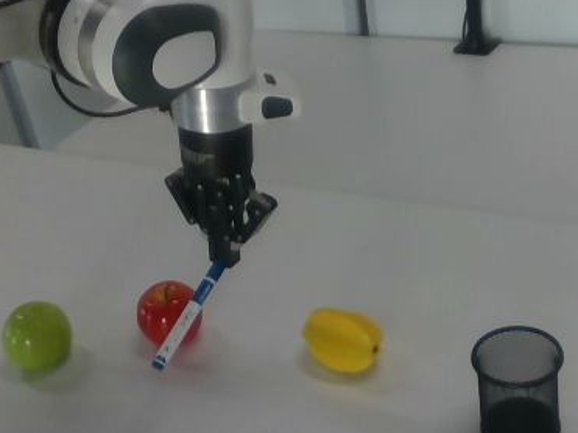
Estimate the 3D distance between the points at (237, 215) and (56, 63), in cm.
25.7
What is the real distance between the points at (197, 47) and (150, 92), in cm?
5.7
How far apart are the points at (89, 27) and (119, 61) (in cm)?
4.4
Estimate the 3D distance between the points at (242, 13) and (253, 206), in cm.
20.8
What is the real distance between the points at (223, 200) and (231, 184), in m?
0.019
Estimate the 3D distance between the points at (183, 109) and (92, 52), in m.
0.128
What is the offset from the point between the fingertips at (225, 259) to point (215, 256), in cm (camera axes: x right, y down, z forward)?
-1.0, -0.4, -0.5
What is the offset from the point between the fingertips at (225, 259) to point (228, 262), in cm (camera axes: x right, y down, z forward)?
0.6, 0.3, -1.7
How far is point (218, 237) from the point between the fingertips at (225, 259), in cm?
2.7
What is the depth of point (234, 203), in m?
0.991
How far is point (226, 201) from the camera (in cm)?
99.2
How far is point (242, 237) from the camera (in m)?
1.009
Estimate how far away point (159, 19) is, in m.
0.801
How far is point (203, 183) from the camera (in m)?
0.995
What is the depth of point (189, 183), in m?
1.012
